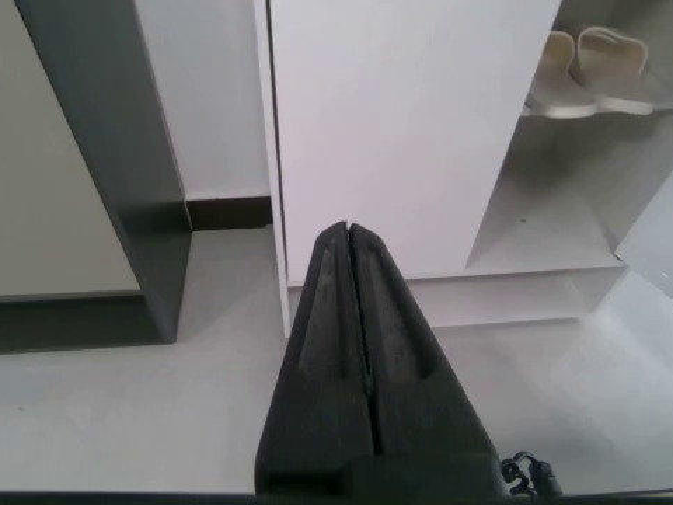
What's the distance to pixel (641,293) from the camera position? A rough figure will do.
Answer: around 816 mm
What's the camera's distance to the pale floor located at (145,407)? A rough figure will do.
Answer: around 648 mm
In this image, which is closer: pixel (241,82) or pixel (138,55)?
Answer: pixel (138,55)
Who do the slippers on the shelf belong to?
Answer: Can't tell from the photo
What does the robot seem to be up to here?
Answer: Possibly approaching an open shoe cabinet
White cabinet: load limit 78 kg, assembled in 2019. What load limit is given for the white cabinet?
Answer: 78 kg
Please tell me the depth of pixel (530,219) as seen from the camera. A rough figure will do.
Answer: around 729 mm
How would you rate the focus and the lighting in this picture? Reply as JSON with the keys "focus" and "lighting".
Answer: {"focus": "slightly soft", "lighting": "adequate indoor light"}
